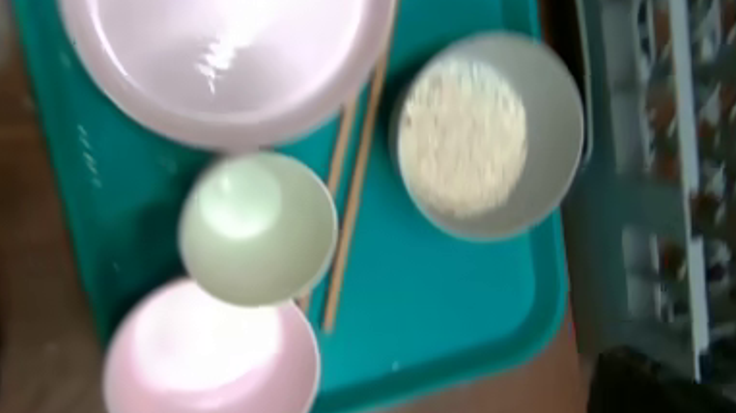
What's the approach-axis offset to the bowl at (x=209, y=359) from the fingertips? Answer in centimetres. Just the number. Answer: 21.8
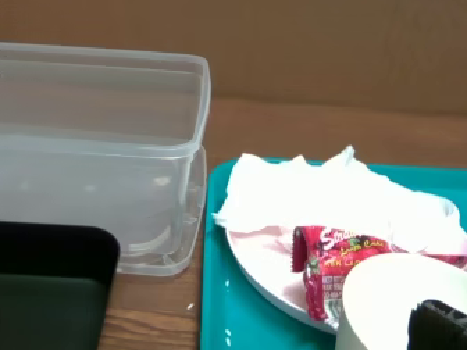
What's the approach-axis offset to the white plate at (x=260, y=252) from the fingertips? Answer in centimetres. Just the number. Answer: 20.2
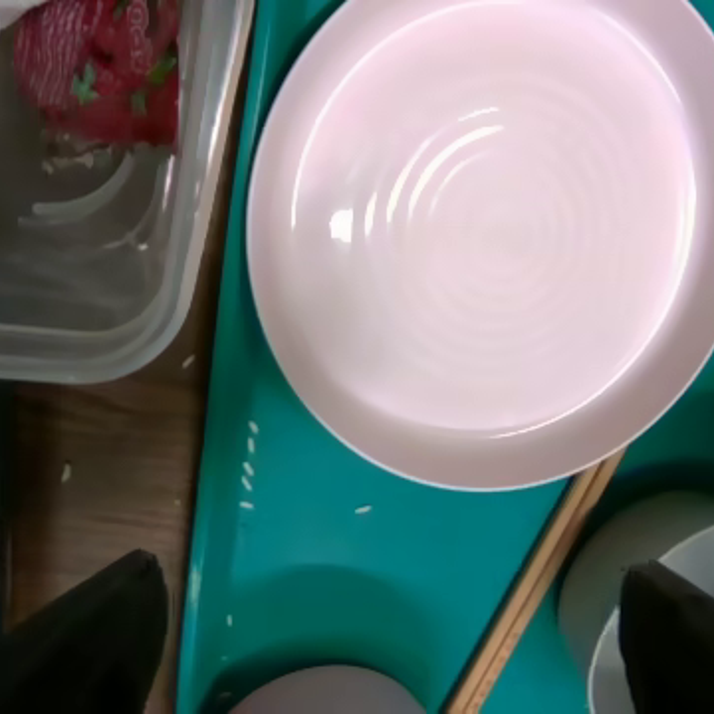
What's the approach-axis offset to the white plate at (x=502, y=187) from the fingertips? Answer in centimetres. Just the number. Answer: 16.2
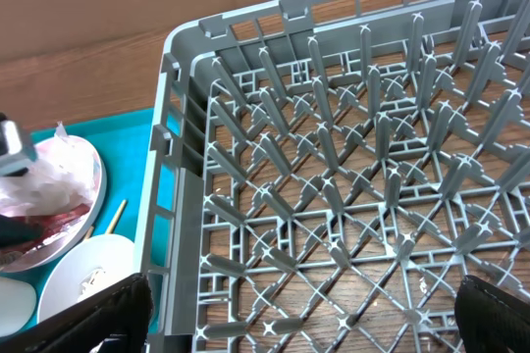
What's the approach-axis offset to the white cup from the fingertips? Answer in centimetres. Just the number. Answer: 19.0
